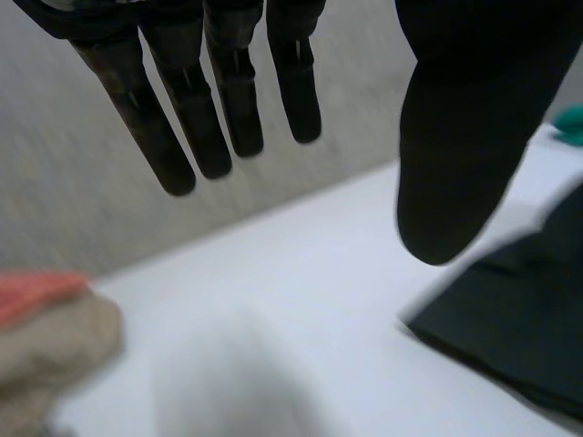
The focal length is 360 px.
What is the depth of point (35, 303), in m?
0.325
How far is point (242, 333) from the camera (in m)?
0.334
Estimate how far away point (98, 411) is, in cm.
28.3
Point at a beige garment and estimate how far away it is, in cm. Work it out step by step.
Position in the image: (56, 348)
Opposite edges: (13, 328), (71, 384)
Size in the image = √((71 − 13)² + (384 − 328)²) = 81 px
Actual size ≈ 6.8 cm
Distance from the camera = focal length × actual size ÷ size in the image = 360 × 6.8 ÷ 81 = 30.2 cm
